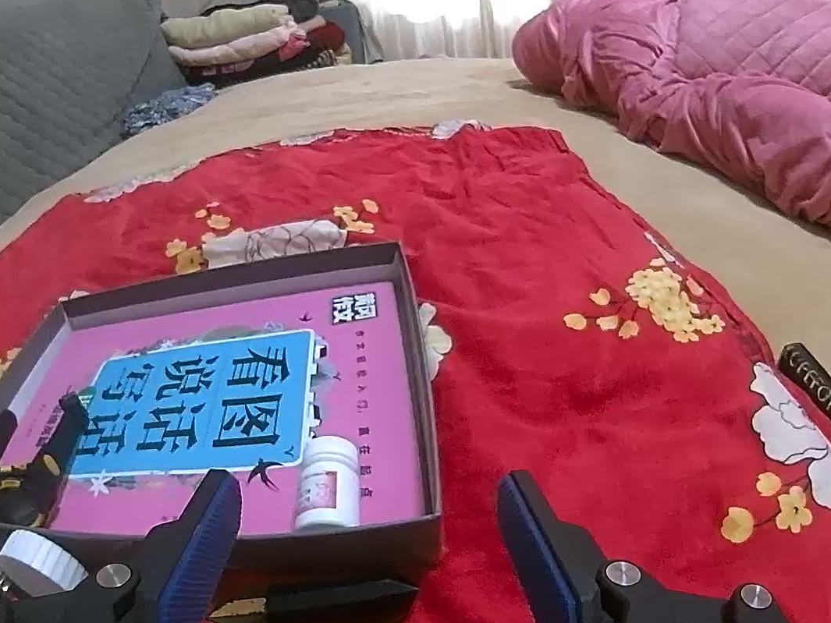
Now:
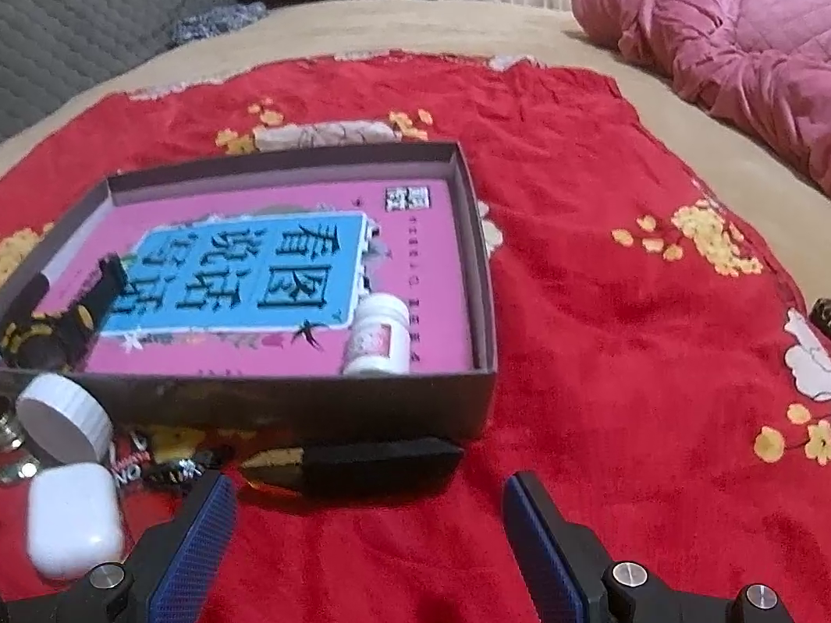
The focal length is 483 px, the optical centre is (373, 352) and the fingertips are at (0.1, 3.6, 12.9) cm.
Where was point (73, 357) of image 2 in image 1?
[44, 506]
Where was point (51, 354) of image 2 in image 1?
[23, 505]
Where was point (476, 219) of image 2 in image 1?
[419, 332]
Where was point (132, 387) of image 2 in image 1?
[100, 544]
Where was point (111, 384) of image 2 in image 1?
[81, 539]
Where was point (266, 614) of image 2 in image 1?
out of view
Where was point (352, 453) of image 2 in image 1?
[312, 599]
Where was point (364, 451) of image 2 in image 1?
[322, 597]
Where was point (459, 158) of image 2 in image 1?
[401, 259]
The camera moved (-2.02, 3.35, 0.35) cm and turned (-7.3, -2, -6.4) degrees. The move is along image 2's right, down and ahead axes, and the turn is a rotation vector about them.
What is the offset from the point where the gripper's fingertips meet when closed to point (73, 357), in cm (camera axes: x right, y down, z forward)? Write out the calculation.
Same point in image 1: (44, 506)
Lens distortion: too large to triangulate
Depth by eye ≈ 22.0 cm
Right of the camera ≈ -15.8 cm
Down from the camera ≈ 0.3 cm
Offset = (right, down, depth) − fingertips = (-15.8, 0.3, 22.0) − (0.1, 3.6, 12.9) = (-15.9, -3.3, 9.1) cm
Between the fingers? no
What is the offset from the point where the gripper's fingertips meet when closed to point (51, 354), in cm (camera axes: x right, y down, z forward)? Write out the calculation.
Same point in image 1: (23, 505)
Lens distortion: too large to triangulate
Depth by eye ≈ 20.7 cm
Right of the camera ≈ -16.4 cm
Down from the camera ≈ 0.1 cm
Offset = (right, down, depth) − fingertips = (-16.4, 0.1, 20.7) − (0.1, 3.6, 12.9) = (-16.5, -3.5, 7.8) cm
Between the fingers? no
